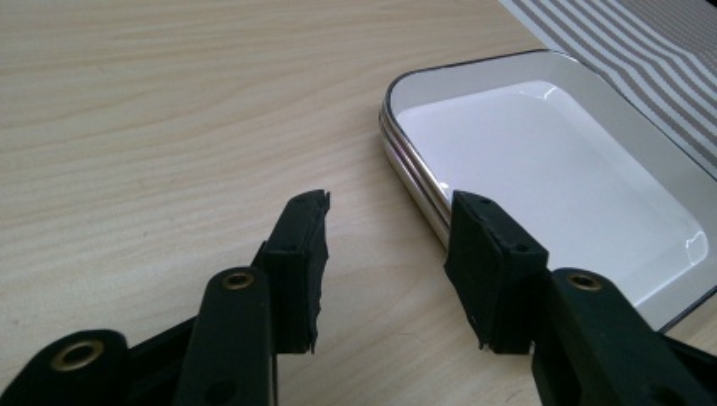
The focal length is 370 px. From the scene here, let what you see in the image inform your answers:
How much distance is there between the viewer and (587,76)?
0.225m

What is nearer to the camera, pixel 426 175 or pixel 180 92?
pixel 426 175

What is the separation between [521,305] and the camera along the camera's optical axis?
3.04 inches

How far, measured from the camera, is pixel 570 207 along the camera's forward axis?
0.646 feet

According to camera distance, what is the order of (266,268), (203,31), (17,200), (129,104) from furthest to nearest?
(203,31)
(129,104)
(17,200)
(266,268)

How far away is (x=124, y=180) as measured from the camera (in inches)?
6.27

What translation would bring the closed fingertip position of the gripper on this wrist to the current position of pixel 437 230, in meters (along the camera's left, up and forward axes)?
(-0.025, -0.006, 0.052)

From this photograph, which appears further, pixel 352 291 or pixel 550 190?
pixel 550 190

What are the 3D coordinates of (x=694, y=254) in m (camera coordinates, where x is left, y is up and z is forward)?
(-0.176, -0.027, 0.190)

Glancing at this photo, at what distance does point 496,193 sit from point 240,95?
0.146 meters

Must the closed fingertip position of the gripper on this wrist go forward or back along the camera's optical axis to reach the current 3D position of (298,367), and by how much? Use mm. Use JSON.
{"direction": "forward", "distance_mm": 21}

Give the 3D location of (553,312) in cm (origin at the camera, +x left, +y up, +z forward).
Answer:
(-3.7, -2.1, 6.8)

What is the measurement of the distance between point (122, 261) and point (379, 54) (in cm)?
19.1

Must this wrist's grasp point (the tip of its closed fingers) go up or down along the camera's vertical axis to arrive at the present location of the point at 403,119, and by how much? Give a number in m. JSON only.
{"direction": "up", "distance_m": 0.052}

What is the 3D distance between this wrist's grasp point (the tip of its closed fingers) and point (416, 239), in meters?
0.063

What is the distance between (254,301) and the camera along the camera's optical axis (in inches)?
2.52

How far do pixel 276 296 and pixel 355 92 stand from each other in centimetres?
16.7

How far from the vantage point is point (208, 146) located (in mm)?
177

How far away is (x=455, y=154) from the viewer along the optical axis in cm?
19.9

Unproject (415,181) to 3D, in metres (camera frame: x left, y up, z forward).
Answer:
(-0.026, 0.009, 0.164)

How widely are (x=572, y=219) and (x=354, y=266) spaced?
121 millimetres

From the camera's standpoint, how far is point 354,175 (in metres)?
0.185

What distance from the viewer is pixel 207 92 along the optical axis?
0.641 ft

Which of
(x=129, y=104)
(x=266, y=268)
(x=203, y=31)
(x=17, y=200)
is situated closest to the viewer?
(x=266, y=268)

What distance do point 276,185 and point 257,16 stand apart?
13.5 cm

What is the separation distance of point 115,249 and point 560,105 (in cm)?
26.1
